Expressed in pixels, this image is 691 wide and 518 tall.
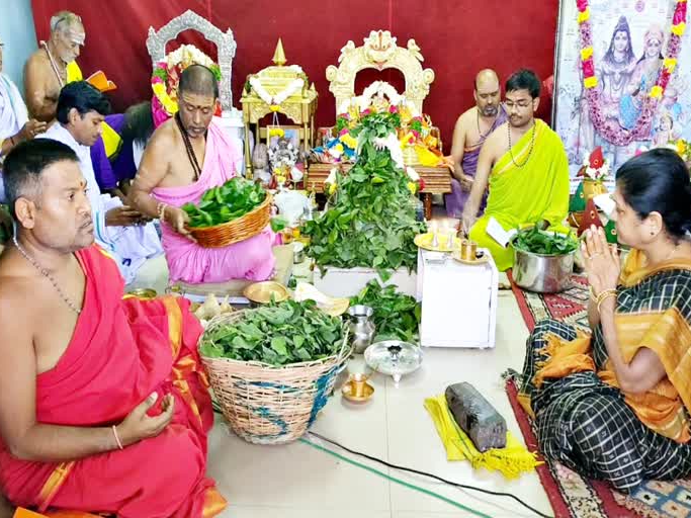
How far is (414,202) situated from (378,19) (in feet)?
11.0

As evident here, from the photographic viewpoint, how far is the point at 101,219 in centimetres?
487

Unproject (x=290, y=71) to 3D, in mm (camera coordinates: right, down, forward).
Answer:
(-515, -1770, 7101)

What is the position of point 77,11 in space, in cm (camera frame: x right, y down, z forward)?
(-266, -246, 749)

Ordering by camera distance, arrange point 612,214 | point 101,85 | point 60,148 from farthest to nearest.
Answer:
point 101,85 > point 612,214 > point 60,148

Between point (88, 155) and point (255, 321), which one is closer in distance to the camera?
point (255, 321)

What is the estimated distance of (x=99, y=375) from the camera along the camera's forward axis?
2.59 meters

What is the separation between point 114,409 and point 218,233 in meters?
1.72

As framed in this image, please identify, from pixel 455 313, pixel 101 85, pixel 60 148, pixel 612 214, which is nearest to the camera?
pixel 60 148

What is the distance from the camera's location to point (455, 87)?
784 cm

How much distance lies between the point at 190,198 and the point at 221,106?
2805 mm

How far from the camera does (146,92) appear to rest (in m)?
7.80

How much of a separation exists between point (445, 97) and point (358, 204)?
3687 millimetres

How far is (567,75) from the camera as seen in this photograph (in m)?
7.51

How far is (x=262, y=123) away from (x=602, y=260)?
548 cm

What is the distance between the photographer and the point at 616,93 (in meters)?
7.50

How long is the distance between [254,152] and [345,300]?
327cm

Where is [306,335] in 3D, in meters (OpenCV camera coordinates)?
(-0.17, 0.32, 3.18)

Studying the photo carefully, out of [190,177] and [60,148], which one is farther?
[190,177]

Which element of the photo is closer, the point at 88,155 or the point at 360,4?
the point at 88,155

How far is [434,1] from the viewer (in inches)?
299

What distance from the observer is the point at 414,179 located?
5.22 meters

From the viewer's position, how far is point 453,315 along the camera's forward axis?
13.7 feet
